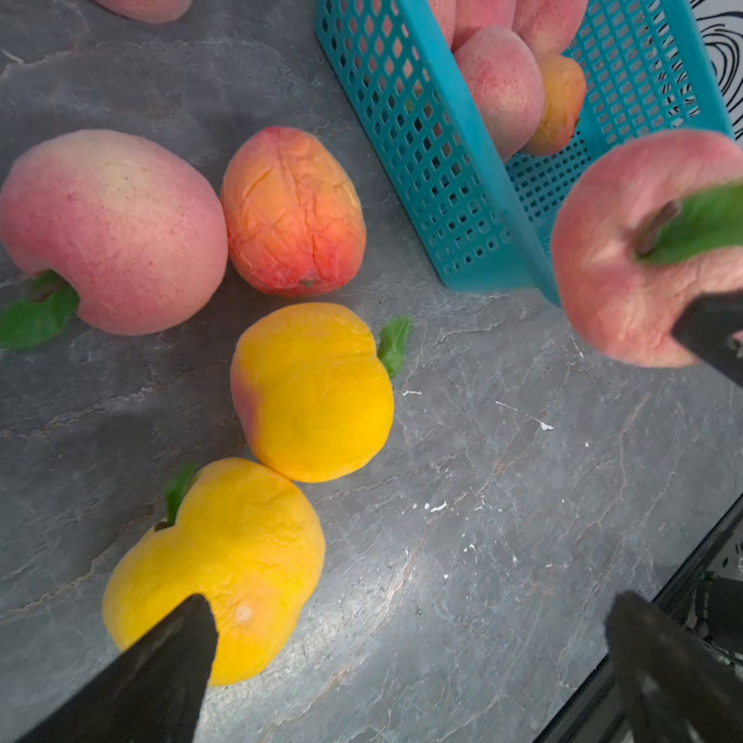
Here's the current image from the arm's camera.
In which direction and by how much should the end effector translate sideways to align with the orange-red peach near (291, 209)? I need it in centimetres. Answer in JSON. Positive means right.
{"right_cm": -5.2}
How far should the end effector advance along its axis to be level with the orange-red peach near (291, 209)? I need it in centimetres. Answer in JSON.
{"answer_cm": 13.3}
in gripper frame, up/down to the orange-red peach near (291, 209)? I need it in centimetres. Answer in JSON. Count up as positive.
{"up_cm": 6.6}
